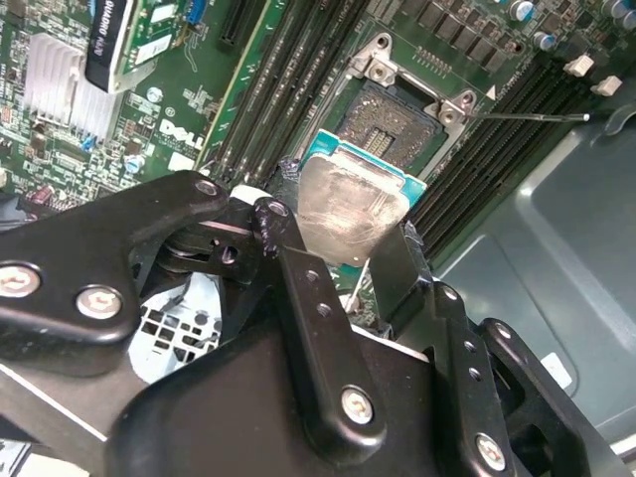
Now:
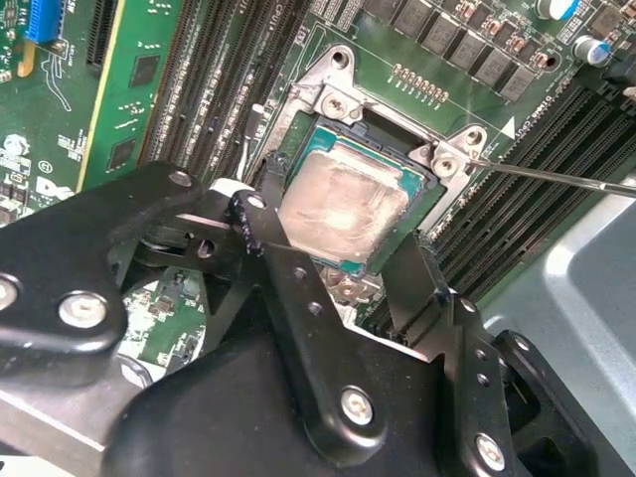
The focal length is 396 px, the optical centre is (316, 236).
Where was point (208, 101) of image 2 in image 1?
[291, 68]
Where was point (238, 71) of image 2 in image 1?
[317, 47]
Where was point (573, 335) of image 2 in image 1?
[532, 236]
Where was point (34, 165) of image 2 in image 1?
[162, 110]
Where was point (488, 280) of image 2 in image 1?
[476, 208]
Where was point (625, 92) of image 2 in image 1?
[564, 68]
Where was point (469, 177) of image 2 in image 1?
[464, 126]
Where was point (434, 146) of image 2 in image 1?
[441, 103]
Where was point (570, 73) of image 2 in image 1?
[531, 56]
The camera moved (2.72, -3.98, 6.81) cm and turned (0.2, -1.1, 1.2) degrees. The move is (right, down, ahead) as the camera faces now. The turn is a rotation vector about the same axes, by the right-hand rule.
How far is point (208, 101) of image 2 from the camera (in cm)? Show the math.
Same point in image 1: (291, 68)
Lens distortion: small
Corrected for the turn = (291, 68) rotated by (-0.2, 1.1, -1.2) degrees = (295, 70)
Disparity in x = 295 - 208 = 87 px
Pixels from centre = 295 - 316 = -21 px
Depth = (focal length × move right - pixels from centre × move ahead) / disparity = (396 × 2.72 - (-21) × 6.81) / 87 = (1077.12 - (-143.01)) / 87 = 1220.13 / 87 = 14.0 cm
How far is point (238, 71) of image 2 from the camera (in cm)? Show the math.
Same point in image 1: (317, 47)
Lens distortion: small
Corrected for the turn = (317, 47) rotated by (-0.2, 1.1, -1.2) degrees = (321, 49)
Disparity in x = 321 - 238 = 83 px
Pixels from centre = 321 - 316 = 5 px
Depth = (focal length × move right - pixels from centre × move ahead) / disparity = (396 × 2.72 - 5 × 6.81) / 83 = (1077.12 - 34.05) / 83 = 1043.07 / 83 = 12.6 cm
